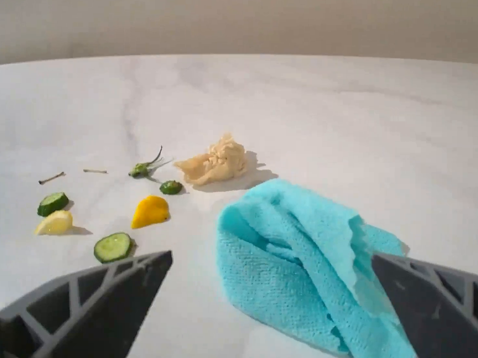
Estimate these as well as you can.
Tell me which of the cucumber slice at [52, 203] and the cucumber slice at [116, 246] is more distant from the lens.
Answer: the cucumber slice at [52, 203]
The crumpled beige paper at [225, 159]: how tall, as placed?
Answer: 35mm
